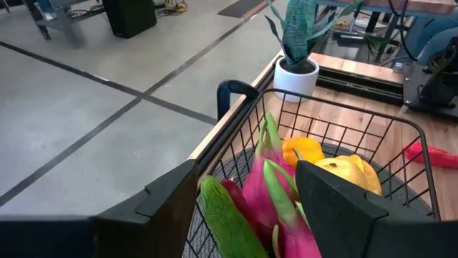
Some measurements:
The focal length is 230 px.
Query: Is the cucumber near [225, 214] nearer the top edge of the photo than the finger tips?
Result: no
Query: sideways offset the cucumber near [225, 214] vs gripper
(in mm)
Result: 15mm left
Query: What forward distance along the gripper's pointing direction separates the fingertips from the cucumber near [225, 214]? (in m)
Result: around 0.089m
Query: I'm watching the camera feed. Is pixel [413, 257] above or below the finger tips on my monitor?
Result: below
